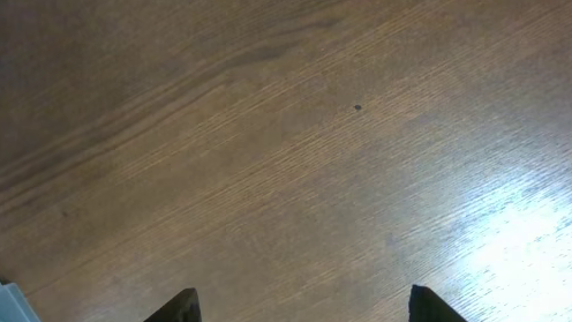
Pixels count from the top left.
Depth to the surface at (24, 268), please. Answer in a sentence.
The surface at (24, 268) has a depth from the camera of 0.318 m.

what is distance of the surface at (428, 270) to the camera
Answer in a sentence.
The range from the camera to the surface at (428, 270) is 0.306 m.

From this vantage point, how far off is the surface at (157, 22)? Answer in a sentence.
In this image, the depth of the surface at (157, 22) is roughly 0.309 m.

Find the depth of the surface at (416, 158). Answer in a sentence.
The surface at (416, 158) appears at a camera distance of 0.304 m.

